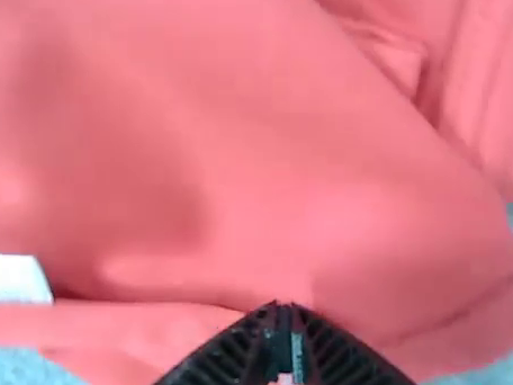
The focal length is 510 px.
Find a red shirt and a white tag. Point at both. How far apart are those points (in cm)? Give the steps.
Red shirt: at (249, 155), depth ≈ 13.6 cm
White tag: at (10, 279), depth ≈ 14.9 cm
Difference in the image plane ≈ 7.9 cm
Depth difference = 14.9 − 13.6 = 1.3 cm
Distance = √(difference in the image plane² + depth difference²) = √(7.9² + 1.3²) = 8.0 cm
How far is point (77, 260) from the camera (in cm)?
15.2
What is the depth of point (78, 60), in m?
0.131
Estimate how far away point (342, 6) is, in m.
0.123
